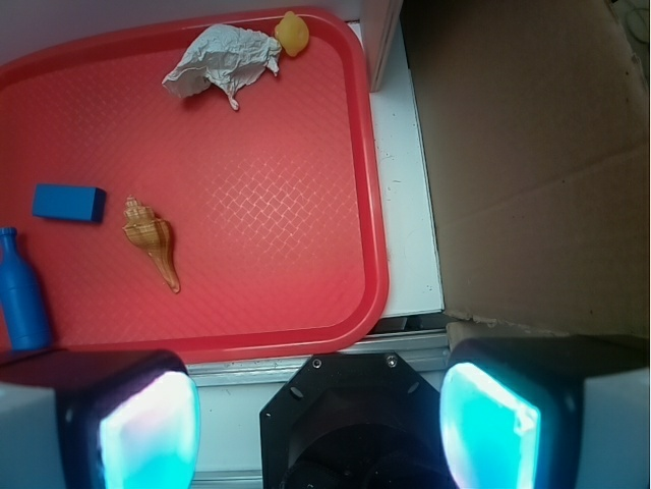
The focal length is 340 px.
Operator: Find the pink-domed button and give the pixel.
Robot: Not in view.
Operator: Find a blue bottle. Give the pixel, then the depth in inches.
Robot: [19, 296], 10.9 in
